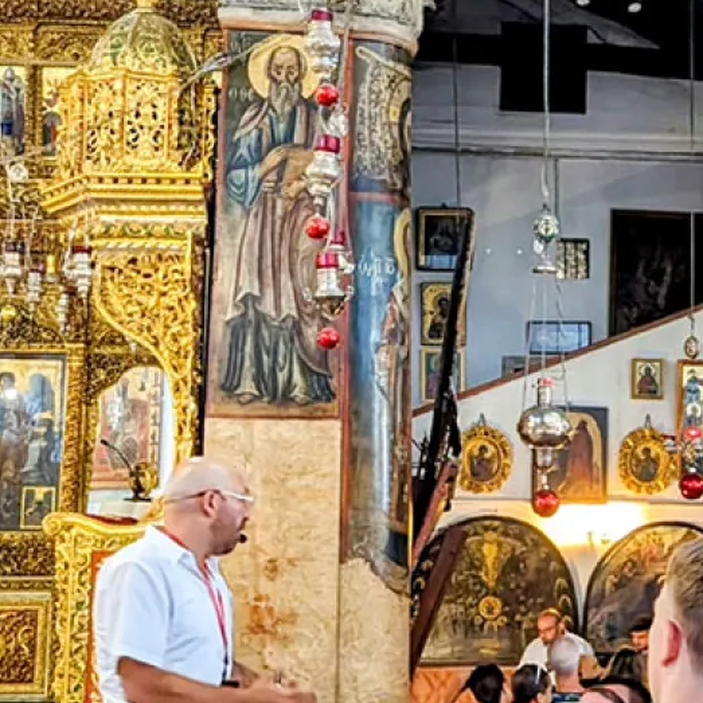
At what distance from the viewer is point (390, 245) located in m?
8.37

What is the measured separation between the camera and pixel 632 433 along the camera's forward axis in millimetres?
14892

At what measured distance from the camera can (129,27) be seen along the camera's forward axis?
8855 millimetres

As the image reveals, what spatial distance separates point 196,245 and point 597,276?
1064 centimetres

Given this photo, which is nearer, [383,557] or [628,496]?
[383,557]

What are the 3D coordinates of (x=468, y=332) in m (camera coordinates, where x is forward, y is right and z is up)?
(17.88, 1.71, 0.27)

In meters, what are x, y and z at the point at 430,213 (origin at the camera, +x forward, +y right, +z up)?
(18.11, 1.18, 1.98)

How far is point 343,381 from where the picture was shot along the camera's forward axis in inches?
319

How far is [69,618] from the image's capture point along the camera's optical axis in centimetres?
815

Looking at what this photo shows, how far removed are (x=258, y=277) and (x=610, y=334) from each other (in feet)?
35.0

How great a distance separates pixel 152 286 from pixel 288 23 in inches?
78.6

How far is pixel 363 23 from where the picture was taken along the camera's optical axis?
8.69 metres

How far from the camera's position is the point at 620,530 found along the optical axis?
14797mm

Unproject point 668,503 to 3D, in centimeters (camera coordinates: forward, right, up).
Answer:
(1482, 394, -187)

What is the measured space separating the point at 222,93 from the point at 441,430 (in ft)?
8.94

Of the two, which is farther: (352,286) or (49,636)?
(49,636)

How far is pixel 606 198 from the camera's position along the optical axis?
18.3 m

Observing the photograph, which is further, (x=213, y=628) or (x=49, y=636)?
(x=49, y=636)

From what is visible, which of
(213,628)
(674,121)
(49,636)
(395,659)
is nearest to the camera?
(213,628)

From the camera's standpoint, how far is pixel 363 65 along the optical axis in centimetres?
867

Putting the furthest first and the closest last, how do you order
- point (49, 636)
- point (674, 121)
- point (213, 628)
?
point (674, 121), point (49, 636), point (213, 628)

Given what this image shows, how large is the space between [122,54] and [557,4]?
387 inches

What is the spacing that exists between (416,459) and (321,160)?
7.95m
